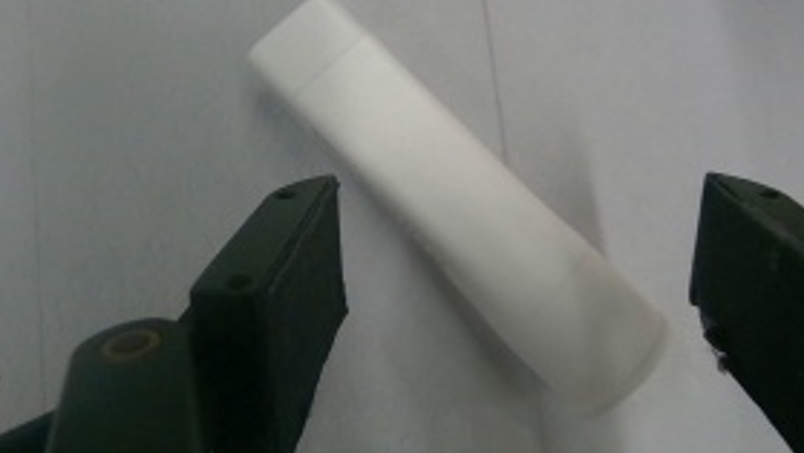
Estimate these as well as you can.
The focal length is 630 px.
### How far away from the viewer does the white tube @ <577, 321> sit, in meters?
about 0.106 meters

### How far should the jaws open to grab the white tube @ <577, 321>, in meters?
about 0.020 meters

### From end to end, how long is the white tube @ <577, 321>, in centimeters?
about 8.6 centimeters

